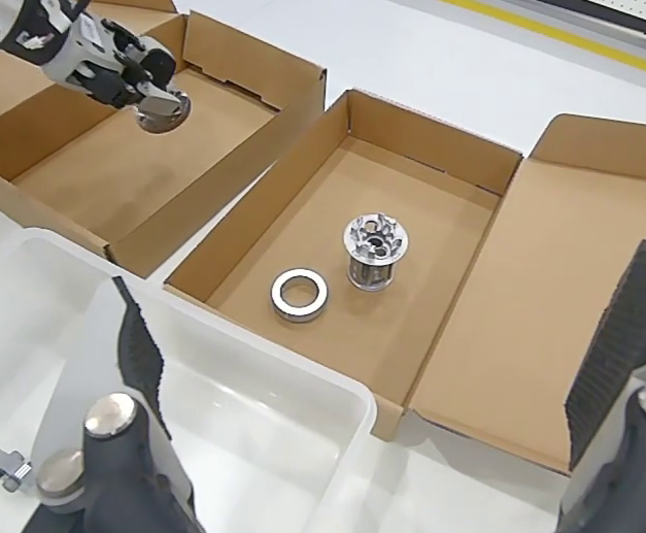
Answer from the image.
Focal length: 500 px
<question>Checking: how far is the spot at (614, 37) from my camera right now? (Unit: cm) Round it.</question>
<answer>156 centimeters</answer>
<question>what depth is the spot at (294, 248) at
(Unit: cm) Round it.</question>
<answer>50 centimeters</answer>
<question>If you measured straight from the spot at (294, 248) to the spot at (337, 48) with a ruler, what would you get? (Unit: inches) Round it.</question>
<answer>44 inches</answer>
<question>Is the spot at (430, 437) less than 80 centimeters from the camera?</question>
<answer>yes</answer>
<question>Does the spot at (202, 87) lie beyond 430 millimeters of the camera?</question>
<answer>yes</answer>
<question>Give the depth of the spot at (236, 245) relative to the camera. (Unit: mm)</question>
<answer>480 millimeters</answer>
